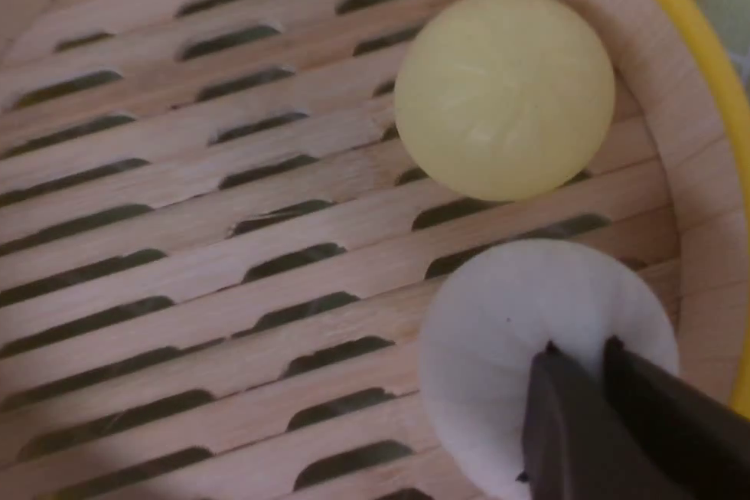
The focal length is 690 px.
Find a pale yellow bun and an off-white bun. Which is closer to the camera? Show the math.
Pale yellow bun: pixel (506, 93), depth ≈ 16.7 cm
Off-white bun: pixel (516, 317), depth ≈ 11.8 cm
Comparison: 11.8 < 16.7
Closer to the camera: off-white bun
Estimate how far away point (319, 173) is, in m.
0.201
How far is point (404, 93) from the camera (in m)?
0.180
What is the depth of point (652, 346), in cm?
11.7
